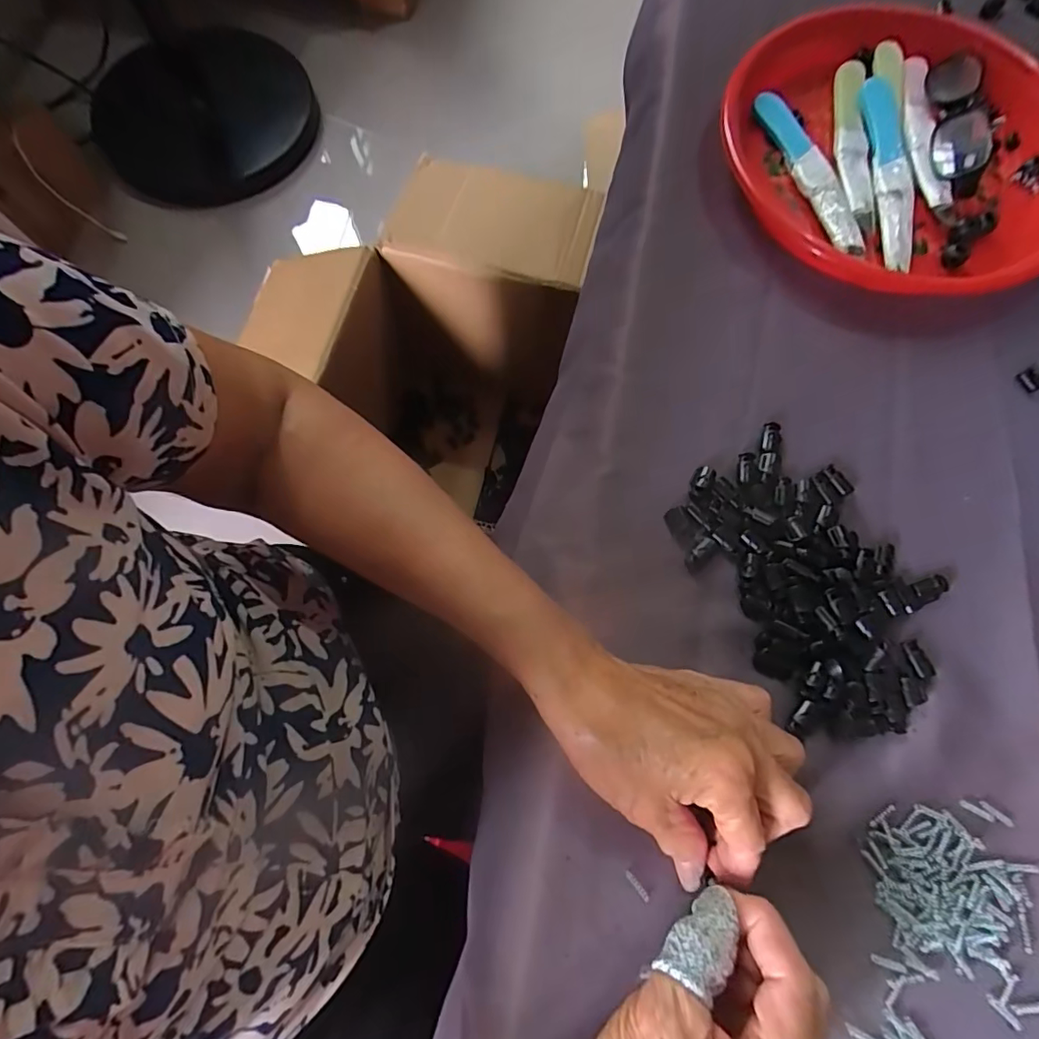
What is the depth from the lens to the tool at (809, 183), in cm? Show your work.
Opposite edges: (761, 92), (862, 254)
Real size across the view ≈ 13.7 cm
Apparent size = √((862 − 761)² + (254 − 92)²) = 191 px
Focal length ≈ 530 px
Depth = focal length × real size ÷ apparent size = 530 × 13.7 ÷ 191 = 38.0 cm
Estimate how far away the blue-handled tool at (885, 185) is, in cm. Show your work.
Opposite edges: (875, 74), (906, 273)
Real size across the view ≈ 14.4 cm
Apparent size = √((906 − 875)² + (273 − 74)²) = 201 px
Depth = focal length × real size ÷ apparent size = 530 × 14.4 ÷ 201 = 38.0 cm
